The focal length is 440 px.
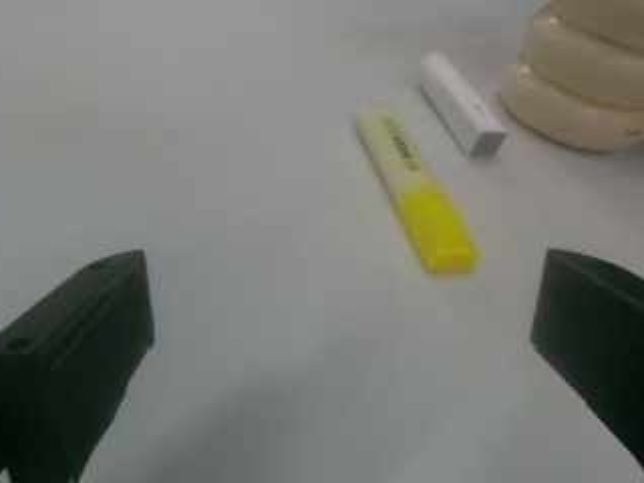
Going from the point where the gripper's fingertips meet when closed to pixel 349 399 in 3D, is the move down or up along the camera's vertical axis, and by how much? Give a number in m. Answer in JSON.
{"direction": "down", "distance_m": 0.045}

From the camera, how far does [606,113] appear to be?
274mm

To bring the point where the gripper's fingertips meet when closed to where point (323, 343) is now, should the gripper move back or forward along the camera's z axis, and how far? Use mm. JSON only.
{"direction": "forward", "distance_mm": 44}

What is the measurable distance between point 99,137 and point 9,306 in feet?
0.331

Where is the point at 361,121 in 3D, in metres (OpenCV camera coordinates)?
(0.022, -0.068, 0.251)

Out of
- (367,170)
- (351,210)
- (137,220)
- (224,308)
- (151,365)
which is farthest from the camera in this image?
(367,170)

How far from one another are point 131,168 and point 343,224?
103 mm

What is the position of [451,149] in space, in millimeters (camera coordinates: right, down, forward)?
(78, -55, 267)

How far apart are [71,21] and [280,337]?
0.274 m

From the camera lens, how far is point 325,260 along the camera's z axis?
186 mm

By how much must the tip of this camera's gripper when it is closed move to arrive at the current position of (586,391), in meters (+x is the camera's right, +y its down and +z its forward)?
(0.045, 0.020, -0.032)

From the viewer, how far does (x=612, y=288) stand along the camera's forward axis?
77 mm

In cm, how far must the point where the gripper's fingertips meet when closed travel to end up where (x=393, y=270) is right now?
8.1

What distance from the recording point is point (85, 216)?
176 millimetres

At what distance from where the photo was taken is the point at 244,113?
250 mm

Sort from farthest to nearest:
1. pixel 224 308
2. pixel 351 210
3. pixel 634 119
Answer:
pixel 634 119 > pixel 351 210 > pixel 224 308

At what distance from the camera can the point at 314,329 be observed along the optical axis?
0.531ft

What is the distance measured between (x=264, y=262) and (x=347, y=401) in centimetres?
6.4

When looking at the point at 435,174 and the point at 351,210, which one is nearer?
the point at 351,210

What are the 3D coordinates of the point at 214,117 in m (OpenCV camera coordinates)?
(-0.061, -0.069, 0.242)

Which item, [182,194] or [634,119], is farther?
[634,119]

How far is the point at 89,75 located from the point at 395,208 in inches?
7.54

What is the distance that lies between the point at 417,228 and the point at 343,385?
0.082 metres

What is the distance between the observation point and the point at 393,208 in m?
0.218

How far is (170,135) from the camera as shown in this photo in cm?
22.3

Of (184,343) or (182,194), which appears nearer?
(184,343)

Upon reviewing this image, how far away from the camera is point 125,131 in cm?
21.9
